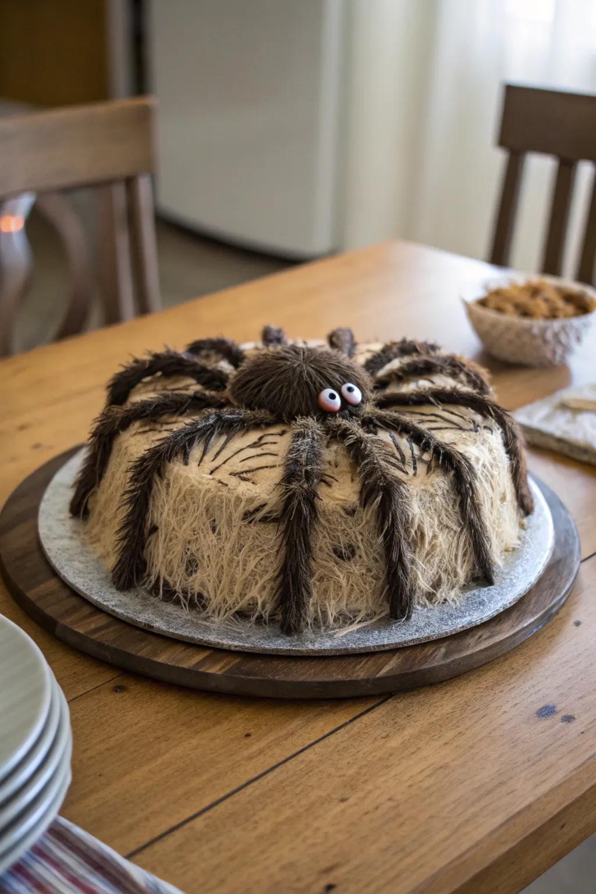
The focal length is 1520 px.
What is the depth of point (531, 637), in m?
0.974
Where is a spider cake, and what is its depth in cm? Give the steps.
Location: (303, 480)
Endpoints: (78, 480), (524, 480)
Size in pixels = 524 - 78 = 446 px
True size ≈ 28.4 cm
Depth = focal length · true size / size in pixels = 1520 · 28.4 / 446 = 96.8 cm
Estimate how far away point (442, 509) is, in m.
0.953
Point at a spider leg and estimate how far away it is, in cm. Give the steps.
Location: (298, 520)
Endpoints: (291, 633), (305, 417)
Size in pixels = √((305 - 291)² + (633 - 417)²) = 216 px
True size ≈ 13.2 cm
Depth = focal length · true size / size in pixels = 1520 · 13.2 / 216 = 92.9 cm
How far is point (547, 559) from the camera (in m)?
1.023
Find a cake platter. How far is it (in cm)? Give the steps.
Location: (270, 637)
Endpoints: (56, 572), (510, 605)
Size in pixels = √((510 - 56)² + (605 - 572)²) = 455 px
True size ≈ 28.8 cm
Depth = focal length · true size / size in pixels = 1520 · 28.8 / 455 = 96.2 cm
